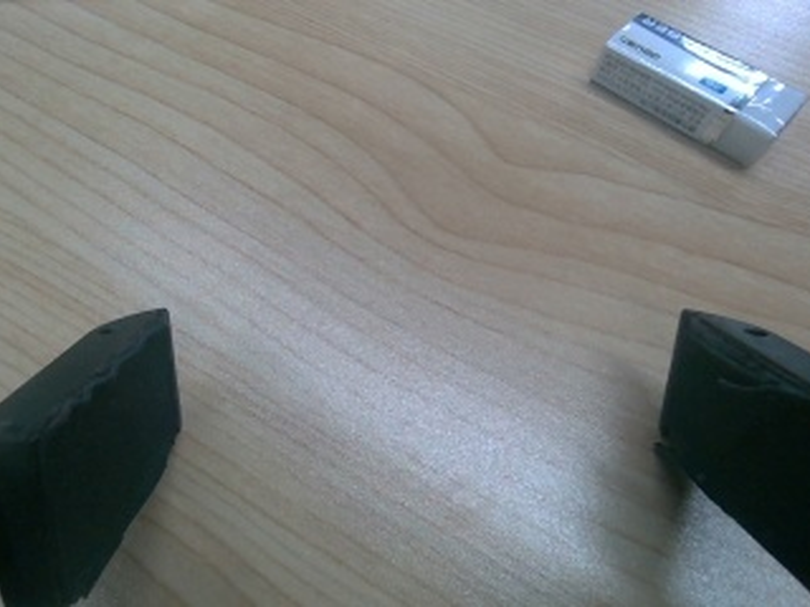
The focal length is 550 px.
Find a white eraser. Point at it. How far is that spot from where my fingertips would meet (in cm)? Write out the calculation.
Where the fingertips would meet: pixel (414, 335), depth ~ 11.2 cm
White eraser: pixel (682, 82), depth ~ 12.5 cm
Ahead = object depth - fingertip depth = 12.5 - 11.2 = 1.3 cm
Right of the fingertips ~ 6.2 cm
Down from the fingertips ~ -5.7 cm
Distance = sqrt(ahead**2 + right**2 + down**2) = sqrt(1.3**2 + 6.2**2 + (-5.7)**2) = 8.5 cm
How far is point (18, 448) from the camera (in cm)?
5.4
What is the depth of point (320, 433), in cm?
9.9
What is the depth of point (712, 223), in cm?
12.0
